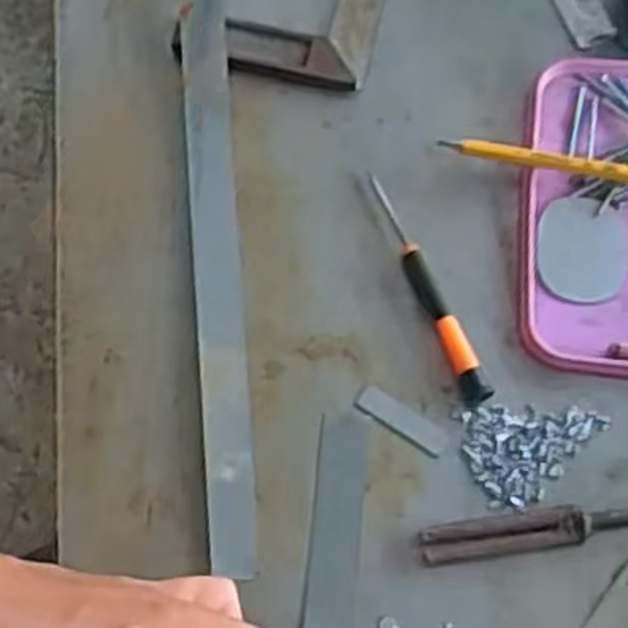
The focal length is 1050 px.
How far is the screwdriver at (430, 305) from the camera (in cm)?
57.3
